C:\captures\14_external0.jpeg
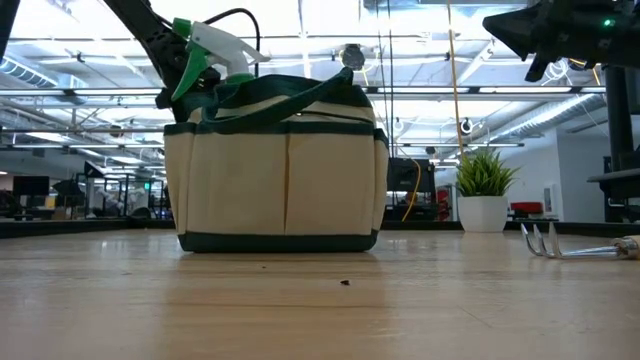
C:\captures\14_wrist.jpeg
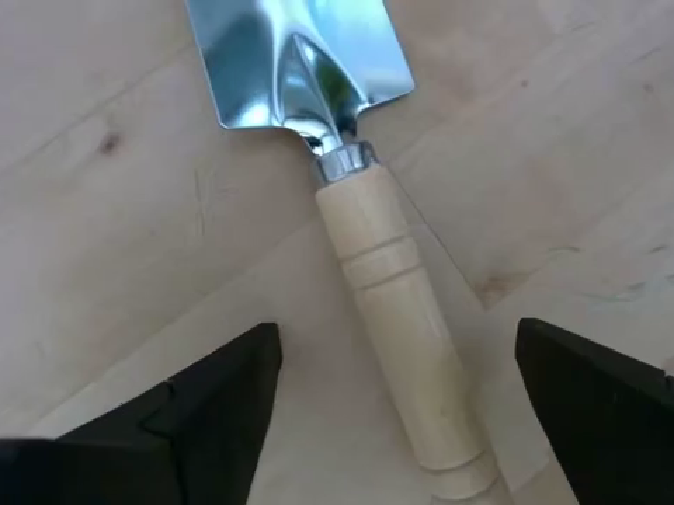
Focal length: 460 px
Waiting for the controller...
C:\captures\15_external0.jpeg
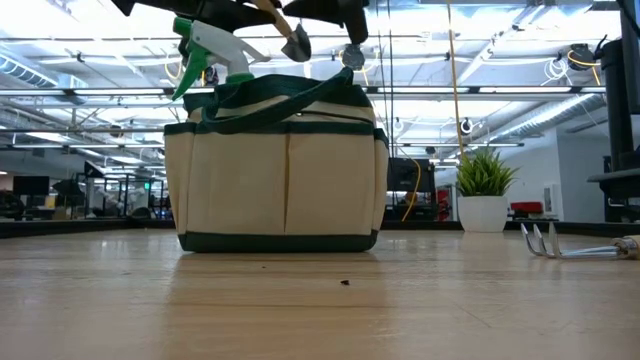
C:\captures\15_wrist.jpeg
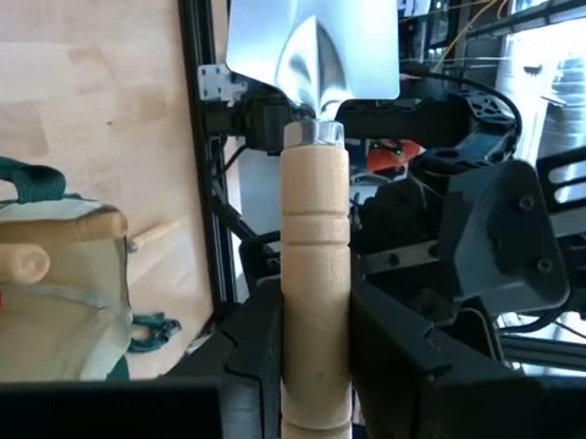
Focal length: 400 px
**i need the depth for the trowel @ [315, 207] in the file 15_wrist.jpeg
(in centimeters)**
The depth of the trowel @ [315, 207] in the file 15_wrist.jpeg is 9.6 centimetres.

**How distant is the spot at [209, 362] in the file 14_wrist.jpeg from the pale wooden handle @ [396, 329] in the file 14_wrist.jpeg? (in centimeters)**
The 3D distance between the pale wooden handle @ [396, 329] in the file 14_wrist.jpeg and the spot at [209, 362] in the file 14_wrist.jpeg comes to 3.8 centimetres.

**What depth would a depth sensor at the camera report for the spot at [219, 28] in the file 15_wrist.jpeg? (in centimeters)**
The spot at [219, 28] in the file 15_wrist.jpeg sits 66.4 centimetres from the camera.

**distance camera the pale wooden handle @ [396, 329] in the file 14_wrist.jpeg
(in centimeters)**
The z-distance from the camera to the pale wooden handle @ [396, 329] in the file 14_wrist.jpeg is 9.5 centimetres.

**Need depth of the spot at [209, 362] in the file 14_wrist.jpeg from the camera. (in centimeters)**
The depth at the spot at [209, 362] in the file 14_wrist.jpeg is 8.3 centimetres.

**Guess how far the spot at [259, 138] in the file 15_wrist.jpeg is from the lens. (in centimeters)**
The estimated depth of the spot at [259, 138] in the file 15_wrist.jpeg from the camera is 60.8 centimetres.

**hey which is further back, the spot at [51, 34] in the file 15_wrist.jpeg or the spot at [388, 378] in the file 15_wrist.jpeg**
Of the spot at [51, 34] in the file 15_wrist.jpeg and the spot at [388, 378] in the file 15_wrist.jpeg, the more distant from the viewpoint is the spot at [51, 34] in the file 15_wrist.jpeg.

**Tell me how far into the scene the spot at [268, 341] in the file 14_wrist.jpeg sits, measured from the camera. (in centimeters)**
Seen from the camera, the spot at [268, 341] in the file 14_wrist.jpeg lies at a depth of 9.8 centimetres.

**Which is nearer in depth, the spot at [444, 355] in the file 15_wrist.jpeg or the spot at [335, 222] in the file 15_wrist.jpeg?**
When the spot at [444, 355] in the file 15_wrist.jpeg and the spot at [335, 222] in the file 15_wrist.jpeg are compared by distance to the camera, the closer is the spot at [444, 355] in the file 15_wrist.jpeg.

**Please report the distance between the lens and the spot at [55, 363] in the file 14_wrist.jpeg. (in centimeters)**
From where the picture was taken, the spot at [55, 363] in the file 14_wrist.jpeg is about 9.7 centimetres away.

